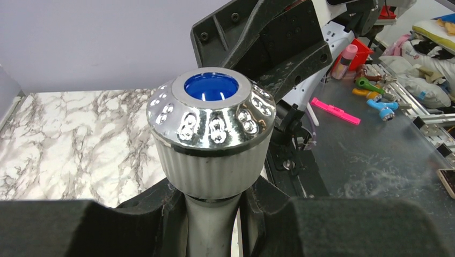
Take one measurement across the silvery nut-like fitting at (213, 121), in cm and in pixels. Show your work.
Actual span ≈ 4.0 cm
Endpoints: (198, 69), (236, 194)
Apparent span = √((236 − 198)² + (194 − 69)²) = 131 px
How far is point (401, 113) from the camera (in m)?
0.767
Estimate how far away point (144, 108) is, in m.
0.721
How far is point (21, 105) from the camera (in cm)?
70.7
